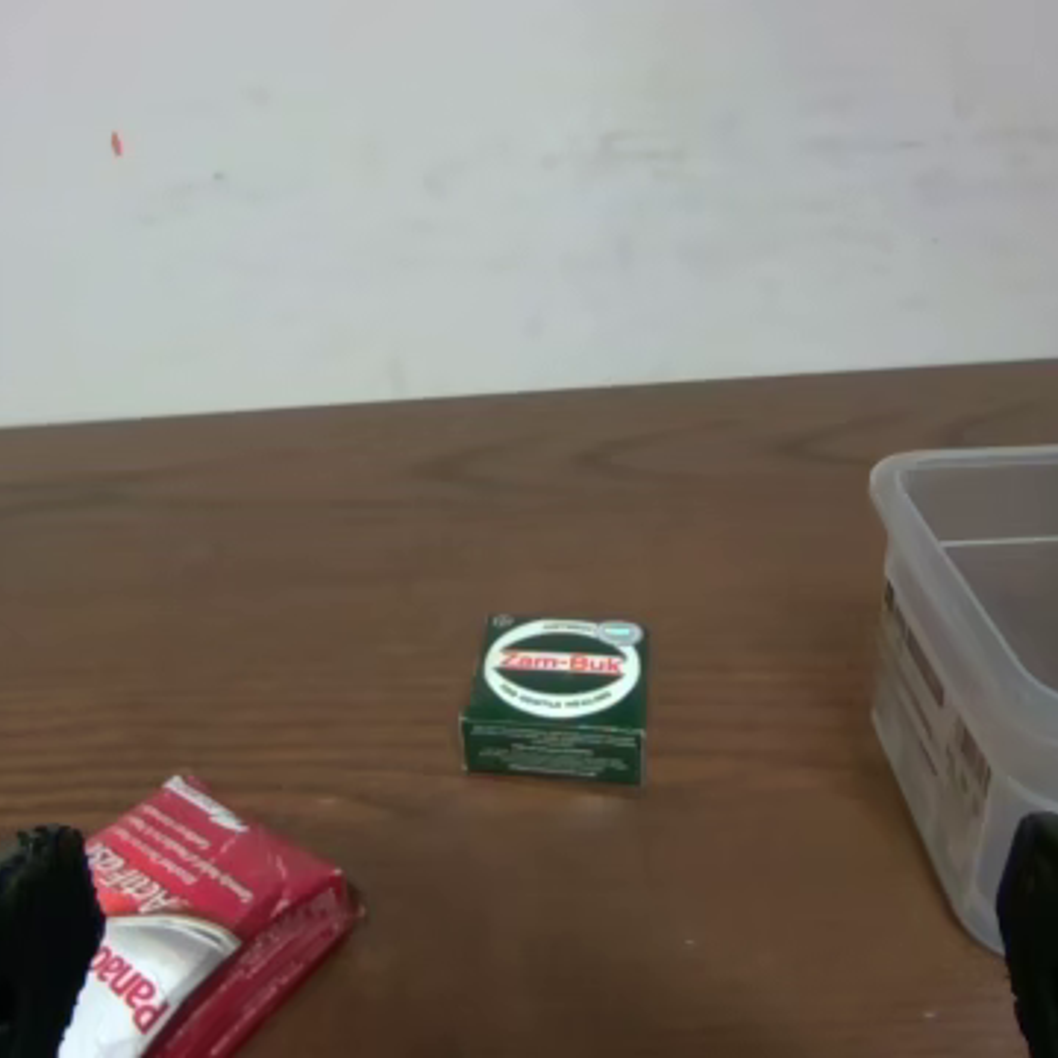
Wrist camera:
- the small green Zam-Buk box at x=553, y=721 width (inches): 2.3
